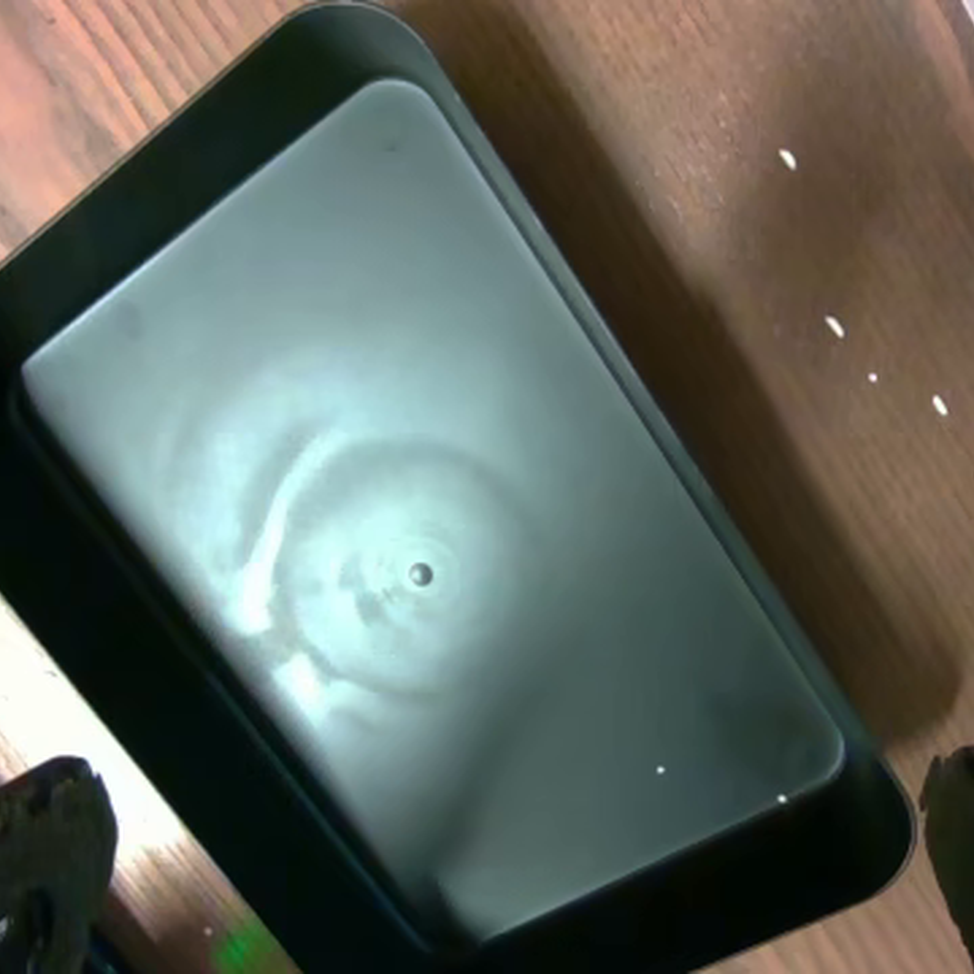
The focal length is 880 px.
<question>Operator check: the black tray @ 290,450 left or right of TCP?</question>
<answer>left</answer>
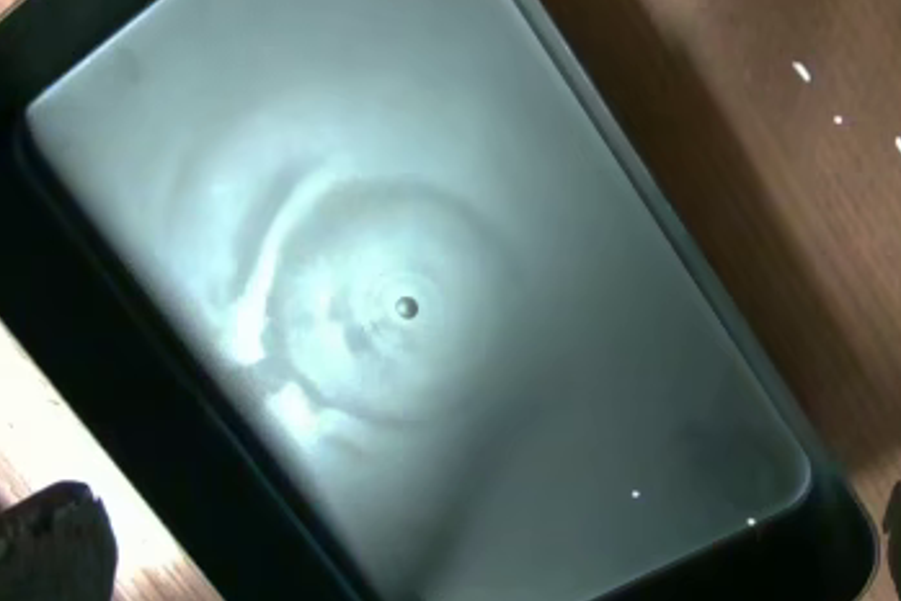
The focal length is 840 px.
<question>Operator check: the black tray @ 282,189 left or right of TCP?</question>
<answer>left</answer>
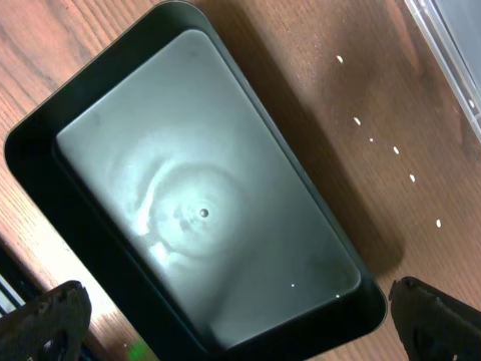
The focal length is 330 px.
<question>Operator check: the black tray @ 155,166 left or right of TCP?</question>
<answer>left</answer>
